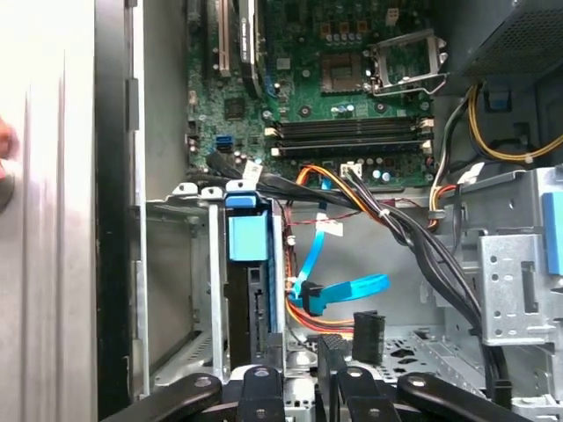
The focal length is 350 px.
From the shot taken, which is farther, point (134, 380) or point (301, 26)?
point (301, 26)

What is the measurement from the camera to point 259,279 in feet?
0.703

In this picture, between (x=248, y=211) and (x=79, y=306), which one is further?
(x=79, y=306)

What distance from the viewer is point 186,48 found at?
0.371 metres

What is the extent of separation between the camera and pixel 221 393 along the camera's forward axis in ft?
0.335

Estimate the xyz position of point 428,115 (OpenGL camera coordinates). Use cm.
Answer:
(14.8, 9.8, -34.3)

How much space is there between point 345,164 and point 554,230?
0.184 metres

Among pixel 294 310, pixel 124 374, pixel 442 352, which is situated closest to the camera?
pixel 124 374

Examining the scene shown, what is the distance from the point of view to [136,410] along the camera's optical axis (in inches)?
3.57

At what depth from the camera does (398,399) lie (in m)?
0.107

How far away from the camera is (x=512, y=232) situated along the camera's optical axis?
221 mm

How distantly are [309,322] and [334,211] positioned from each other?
0.321 ft

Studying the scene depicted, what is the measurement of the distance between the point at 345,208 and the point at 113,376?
0.212 meters

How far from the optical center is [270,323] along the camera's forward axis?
0.218 meters

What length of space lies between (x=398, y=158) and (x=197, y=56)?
0.772ft

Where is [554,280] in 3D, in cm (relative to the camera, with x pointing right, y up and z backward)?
(15.4, -3.6, -19.3)

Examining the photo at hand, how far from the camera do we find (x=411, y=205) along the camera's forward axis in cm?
34.9

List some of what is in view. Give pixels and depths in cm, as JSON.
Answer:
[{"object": "disk", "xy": [248, 265], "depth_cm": 21.4}, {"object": "motherboard", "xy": [343, 79], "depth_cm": 35.5}]
